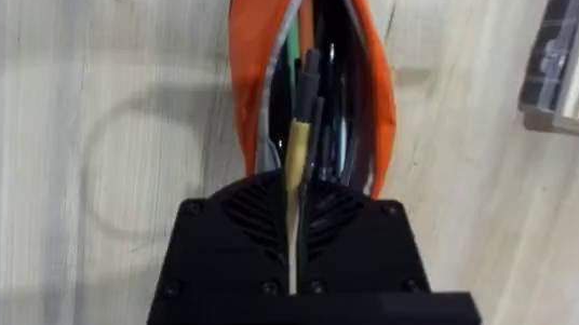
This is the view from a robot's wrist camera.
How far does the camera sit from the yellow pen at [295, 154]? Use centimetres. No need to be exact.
19
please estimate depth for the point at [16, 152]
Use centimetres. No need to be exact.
30
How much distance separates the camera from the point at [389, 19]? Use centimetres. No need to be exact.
32
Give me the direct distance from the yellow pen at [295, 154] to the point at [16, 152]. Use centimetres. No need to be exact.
24
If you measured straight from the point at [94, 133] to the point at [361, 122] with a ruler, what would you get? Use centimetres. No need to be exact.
20
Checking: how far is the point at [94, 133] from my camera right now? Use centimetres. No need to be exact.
31
